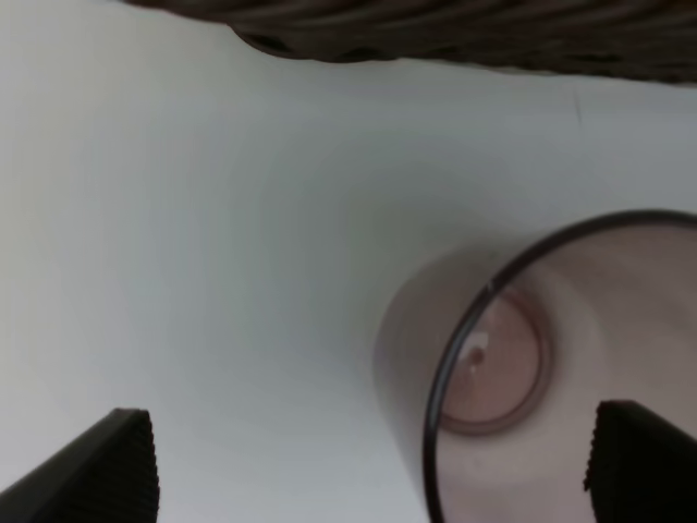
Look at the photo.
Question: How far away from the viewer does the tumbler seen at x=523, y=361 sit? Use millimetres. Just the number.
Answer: 197

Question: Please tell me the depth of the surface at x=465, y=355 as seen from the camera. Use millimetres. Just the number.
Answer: 196

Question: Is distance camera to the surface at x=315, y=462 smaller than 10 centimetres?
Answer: No.

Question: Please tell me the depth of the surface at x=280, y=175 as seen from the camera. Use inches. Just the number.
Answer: 7.5

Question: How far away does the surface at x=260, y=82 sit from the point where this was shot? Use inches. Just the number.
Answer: 7.5

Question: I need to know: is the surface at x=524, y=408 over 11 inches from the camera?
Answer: No.

